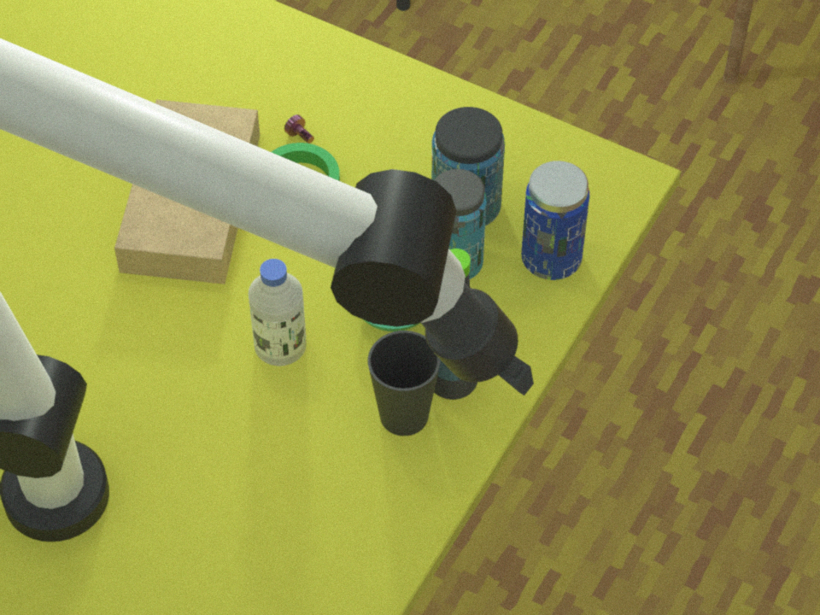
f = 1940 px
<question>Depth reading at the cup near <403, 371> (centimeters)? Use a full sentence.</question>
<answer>The cup near <403, 371> sits 222 cm from the camera.</answer>
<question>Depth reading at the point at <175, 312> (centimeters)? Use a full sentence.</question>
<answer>The point at <175, 312> sits 233 cm from the camera.</answer>
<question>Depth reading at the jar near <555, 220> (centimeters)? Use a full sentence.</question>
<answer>The jar near <555, 220> sits 225 cm from the camera.</answer>
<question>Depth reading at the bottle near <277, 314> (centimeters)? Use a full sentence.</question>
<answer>The bottle near <277, 314> sits 220 cm from the camera.</answer>
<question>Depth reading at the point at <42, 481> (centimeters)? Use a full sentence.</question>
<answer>The point at <42, 481> sits 208 cm from the camera.</answer>
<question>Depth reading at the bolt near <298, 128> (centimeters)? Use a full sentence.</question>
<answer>The bolt near <298, 128> sits 247 cm from the camera.</answer>
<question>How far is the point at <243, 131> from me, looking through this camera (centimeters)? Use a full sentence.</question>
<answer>From the viewpoint of this photo, the point at <243, 131> is 243 cm away.</answer>
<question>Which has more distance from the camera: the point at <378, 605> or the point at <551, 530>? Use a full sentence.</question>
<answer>Of the point at <551, 530> and the point at <378, 605>, the one farther from the camera is the point at <551, 530>.</answer>
